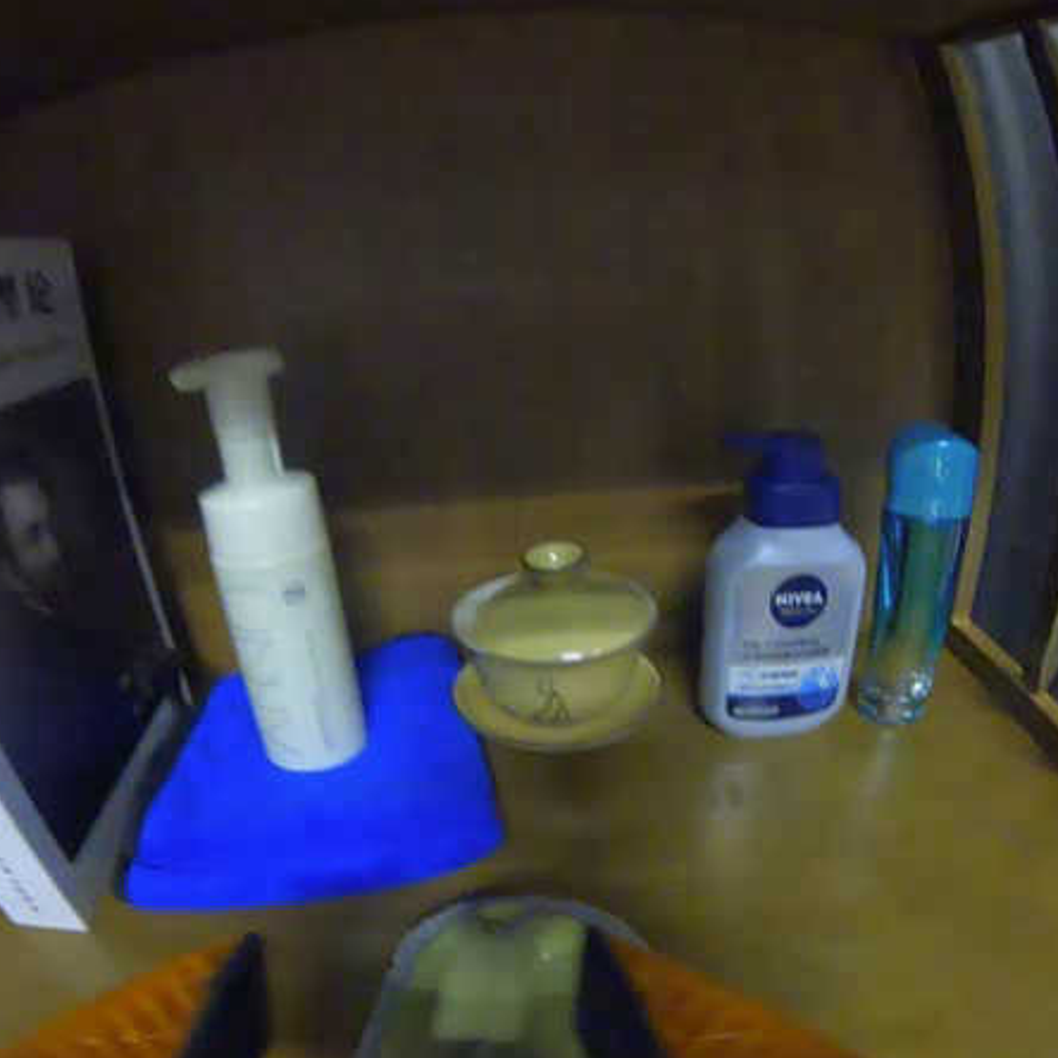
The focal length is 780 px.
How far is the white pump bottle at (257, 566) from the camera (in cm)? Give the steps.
Actual size ≈ 4.4 cm
Edges: (214, 576), (332, 549)
Size in the image = √((332 - 214)² + (576 - 549)²) = 121 px
Distance = focal length × actual size / size in the image = 780 × 4.4 / 121 = 28.4 cm
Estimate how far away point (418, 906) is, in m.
0.25
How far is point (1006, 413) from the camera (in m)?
0.27
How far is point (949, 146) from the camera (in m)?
0.22
